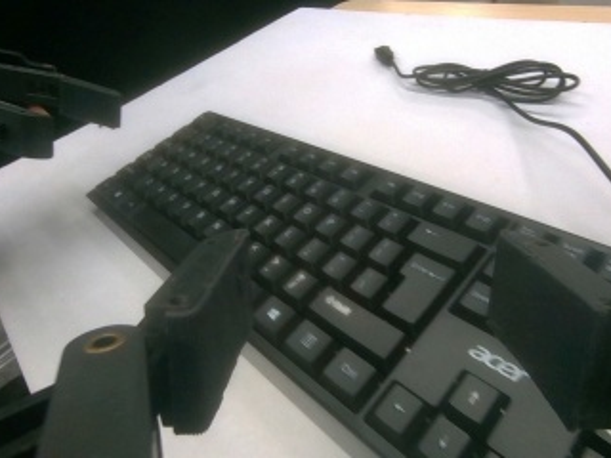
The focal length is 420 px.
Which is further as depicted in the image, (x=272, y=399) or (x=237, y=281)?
(x=272, y=399)

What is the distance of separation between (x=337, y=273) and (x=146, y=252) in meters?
0.151

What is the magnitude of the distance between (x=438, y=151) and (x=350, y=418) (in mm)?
194

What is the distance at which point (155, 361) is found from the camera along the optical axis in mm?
69

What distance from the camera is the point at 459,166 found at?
26.4cm

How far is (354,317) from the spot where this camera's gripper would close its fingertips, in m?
0.077

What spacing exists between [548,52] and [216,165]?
292mm

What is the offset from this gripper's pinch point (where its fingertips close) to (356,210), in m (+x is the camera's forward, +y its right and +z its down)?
(0.116, 0.012, -0.017)

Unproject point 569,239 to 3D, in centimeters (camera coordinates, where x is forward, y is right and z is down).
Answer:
(17.6, 11.7, 0.5)

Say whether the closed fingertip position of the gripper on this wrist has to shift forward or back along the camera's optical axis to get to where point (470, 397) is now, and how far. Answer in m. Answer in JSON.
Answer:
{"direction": "forward", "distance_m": 0.033}

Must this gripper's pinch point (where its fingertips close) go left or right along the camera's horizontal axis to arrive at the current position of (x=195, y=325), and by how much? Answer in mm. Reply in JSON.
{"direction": "left", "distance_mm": 34}

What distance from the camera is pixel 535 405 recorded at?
137 mm

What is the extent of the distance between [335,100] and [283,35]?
220 mm

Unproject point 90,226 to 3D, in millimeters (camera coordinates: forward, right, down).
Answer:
(331, -165, -2)

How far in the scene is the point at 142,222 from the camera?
286mm

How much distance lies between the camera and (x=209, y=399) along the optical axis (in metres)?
0.074

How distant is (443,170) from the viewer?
267 mm

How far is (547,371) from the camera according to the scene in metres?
0.077

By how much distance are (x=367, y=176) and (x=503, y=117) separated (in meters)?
0.123

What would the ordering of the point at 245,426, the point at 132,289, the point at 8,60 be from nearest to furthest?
the point at 245,426 → the point at 132,289 → the point at 8,60

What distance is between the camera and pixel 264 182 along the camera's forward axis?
0.281 metres

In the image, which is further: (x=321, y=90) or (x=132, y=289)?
(x=321, y=90)

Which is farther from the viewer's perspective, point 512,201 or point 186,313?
point 512,201

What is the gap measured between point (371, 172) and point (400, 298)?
9.5cm

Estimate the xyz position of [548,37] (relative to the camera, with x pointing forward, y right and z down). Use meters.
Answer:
(0.358, 0.220, -0.174)

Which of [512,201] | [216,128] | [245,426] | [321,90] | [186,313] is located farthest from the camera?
[321,90]

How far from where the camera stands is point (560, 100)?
0.939 feet
